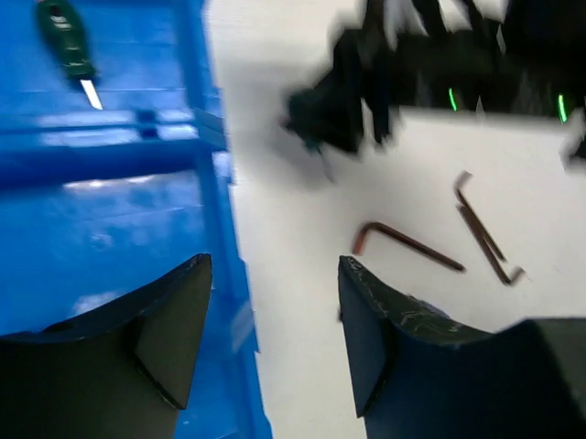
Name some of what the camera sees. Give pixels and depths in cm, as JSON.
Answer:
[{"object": "bin wall", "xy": [206, 137], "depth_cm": 25.7}, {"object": "stubby green screwdriver", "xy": [66, 41], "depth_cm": 27.7}]

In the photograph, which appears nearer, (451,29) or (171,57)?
(451,29)

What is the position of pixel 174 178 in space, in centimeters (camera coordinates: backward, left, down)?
(-33.8, 10.5, -4.2)

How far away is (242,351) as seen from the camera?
31.4 centimetres

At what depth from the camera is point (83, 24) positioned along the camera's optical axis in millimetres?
286

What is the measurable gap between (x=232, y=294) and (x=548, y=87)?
0.263m

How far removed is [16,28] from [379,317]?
363mm

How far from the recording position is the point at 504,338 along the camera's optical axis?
4.0cm

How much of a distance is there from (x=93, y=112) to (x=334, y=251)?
10.92 inches

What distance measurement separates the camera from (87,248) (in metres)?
0.311

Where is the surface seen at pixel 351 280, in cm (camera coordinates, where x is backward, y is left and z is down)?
(-11.7, -2.1, 1.9)

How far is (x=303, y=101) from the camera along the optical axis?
0.964 feet

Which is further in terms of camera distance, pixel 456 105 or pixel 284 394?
pixel 284 394

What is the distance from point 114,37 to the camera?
1.037 feet

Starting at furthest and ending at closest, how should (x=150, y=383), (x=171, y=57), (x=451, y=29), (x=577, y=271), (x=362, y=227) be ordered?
(x=577, y=271) > (x=362, y=227) > (x=171, y=57) > (x=451, y=29) > (x=150, y=383)

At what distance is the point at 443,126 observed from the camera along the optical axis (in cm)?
47.3

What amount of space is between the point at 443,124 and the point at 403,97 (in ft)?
0.890

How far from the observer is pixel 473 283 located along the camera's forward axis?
50.2 cm
